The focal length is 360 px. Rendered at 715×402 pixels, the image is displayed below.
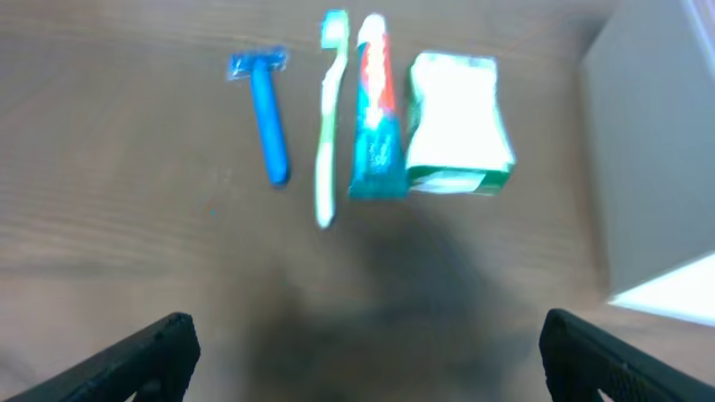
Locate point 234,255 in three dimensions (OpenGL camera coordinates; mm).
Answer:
(-69, -29, -199)

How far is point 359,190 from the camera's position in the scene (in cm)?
21.4

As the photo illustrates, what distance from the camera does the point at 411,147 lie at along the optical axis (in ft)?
0.675

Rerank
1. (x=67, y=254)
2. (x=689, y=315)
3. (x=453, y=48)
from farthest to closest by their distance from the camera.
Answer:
(x=453, y=48) → (x=67, y=254) → (x=689, y=315)

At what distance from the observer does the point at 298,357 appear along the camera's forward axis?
0.173 m

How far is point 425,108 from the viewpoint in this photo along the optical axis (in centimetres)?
21.2

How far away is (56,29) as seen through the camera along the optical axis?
29.4 cm

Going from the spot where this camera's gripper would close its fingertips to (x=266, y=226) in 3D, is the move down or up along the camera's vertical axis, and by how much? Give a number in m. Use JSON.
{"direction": "up", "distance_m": 0.020}

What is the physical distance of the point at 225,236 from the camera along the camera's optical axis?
20.4cm

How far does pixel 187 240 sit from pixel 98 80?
16.0 centimetres

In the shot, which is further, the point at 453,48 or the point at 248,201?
the point at 453,48

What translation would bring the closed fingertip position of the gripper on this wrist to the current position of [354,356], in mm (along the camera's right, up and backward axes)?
(-1, -41, -78)

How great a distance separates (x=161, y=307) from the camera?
0.184 metres

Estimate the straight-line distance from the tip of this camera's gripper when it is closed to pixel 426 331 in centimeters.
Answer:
9.6

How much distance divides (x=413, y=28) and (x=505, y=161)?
0.525ft

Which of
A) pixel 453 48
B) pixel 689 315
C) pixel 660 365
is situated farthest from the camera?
pixel 453 48

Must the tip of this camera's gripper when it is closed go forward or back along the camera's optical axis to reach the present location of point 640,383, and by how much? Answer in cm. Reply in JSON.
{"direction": "back", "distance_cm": 3.3}

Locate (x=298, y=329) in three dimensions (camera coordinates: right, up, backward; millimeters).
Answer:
(-30, -63, -179)

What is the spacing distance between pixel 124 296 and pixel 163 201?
5.7cm

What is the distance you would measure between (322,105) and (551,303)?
18.5 cm

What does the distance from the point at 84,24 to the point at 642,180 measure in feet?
1.342

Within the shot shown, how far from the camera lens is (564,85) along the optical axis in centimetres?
26.6

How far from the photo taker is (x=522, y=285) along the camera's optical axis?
191 mm

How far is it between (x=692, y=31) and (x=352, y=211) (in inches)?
6.89

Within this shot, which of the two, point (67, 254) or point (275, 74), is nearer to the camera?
point (67, 254)

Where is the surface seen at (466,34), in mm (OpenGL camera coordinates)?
(87, 137, -294)

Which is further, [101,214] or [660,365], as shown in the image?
[101,214]
